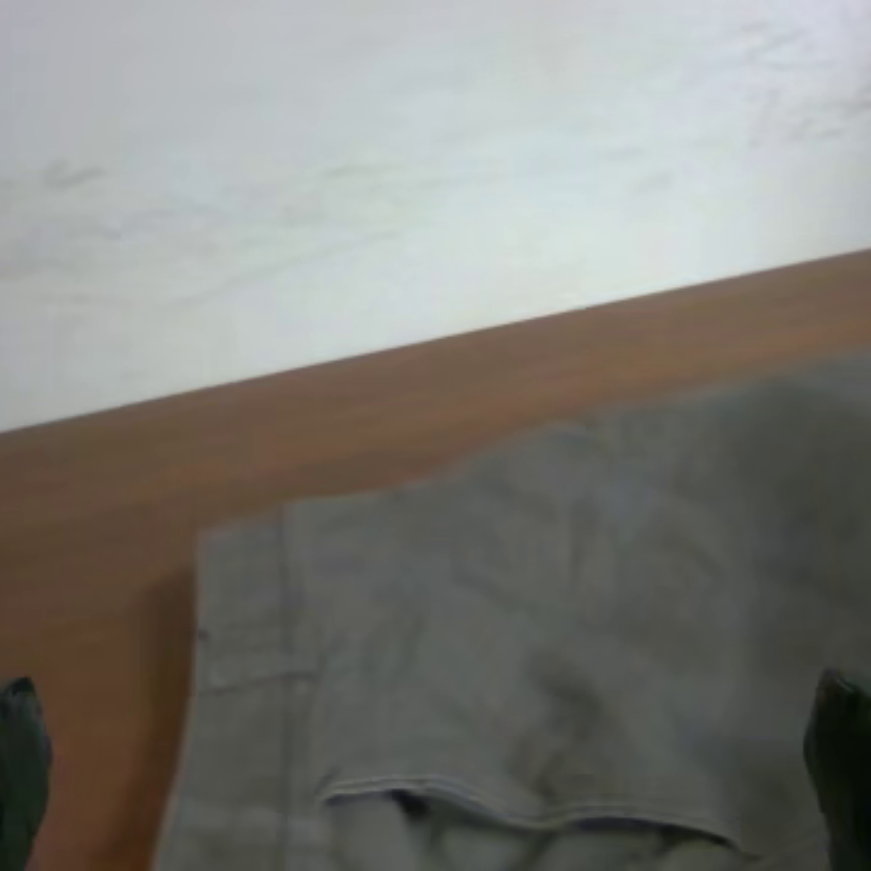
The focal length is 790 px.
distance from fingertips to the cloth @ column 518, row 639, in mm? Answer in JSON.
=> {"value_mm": 220}
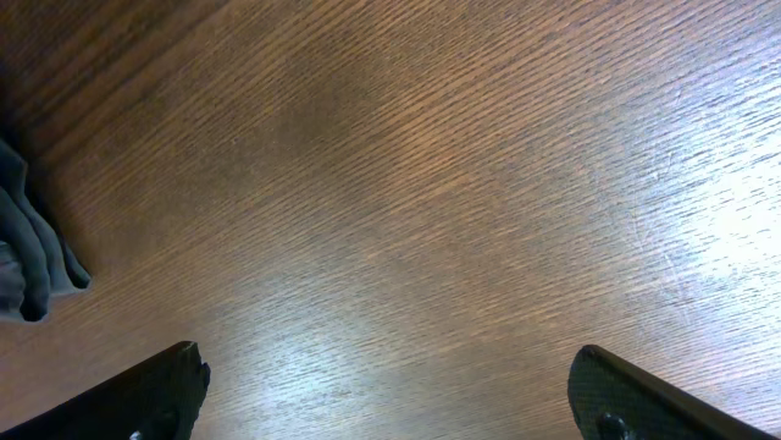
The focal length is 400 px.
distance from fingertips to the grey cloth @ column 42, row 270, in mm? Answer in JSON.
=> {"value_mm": 236}
